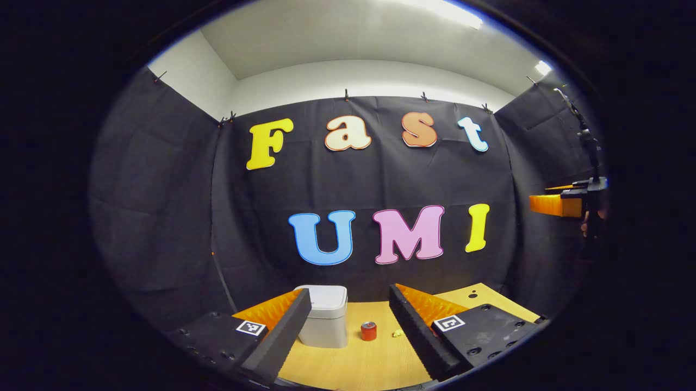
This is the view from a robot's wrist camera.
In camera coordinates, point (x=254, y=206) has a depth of 84.4 cm.
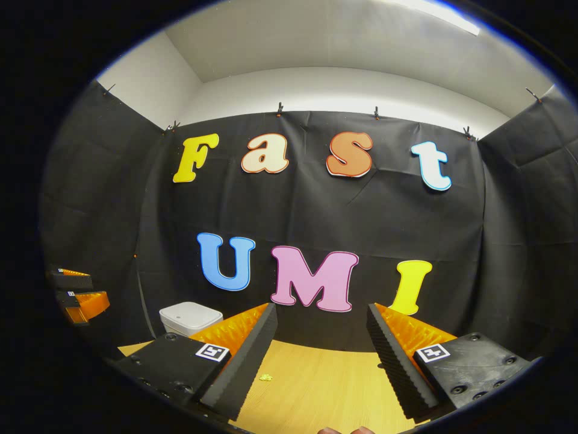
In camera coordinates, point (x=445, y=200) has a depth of 59.4 cm.
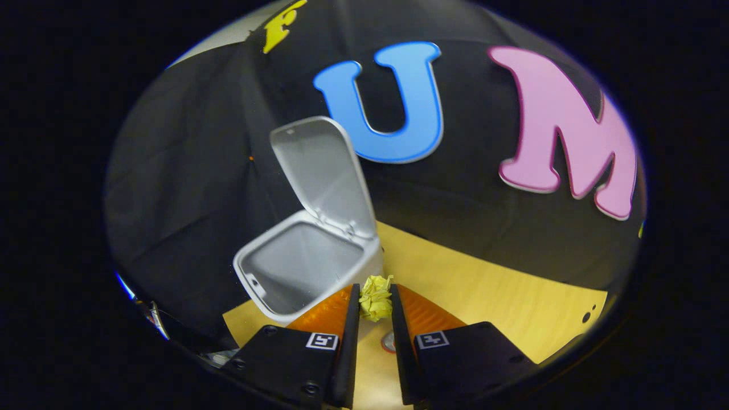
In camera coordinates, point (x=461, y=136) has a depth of 30.7 cm.
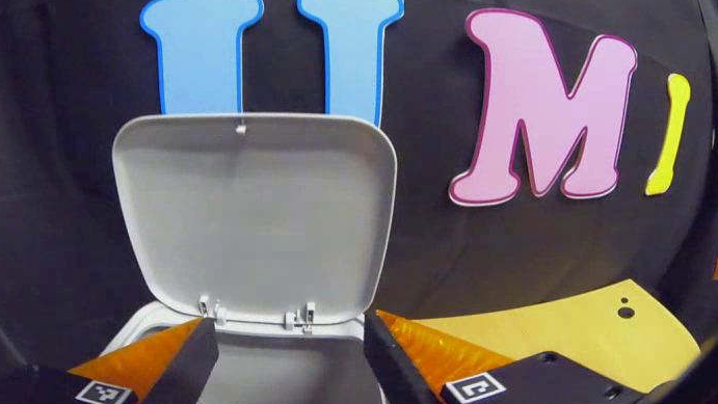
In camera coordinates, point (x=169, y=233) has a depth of 21.5 cm.
